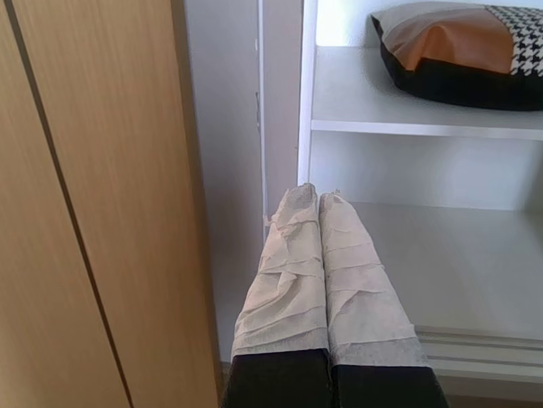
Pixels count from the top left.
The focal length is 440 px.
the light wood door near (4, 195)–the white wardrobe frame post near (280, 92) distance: 33.4 centimeters.
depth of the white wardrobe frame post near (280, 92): 56.1 centimeters.
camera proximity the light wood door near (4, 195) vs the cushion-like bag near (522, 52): The light wood door.
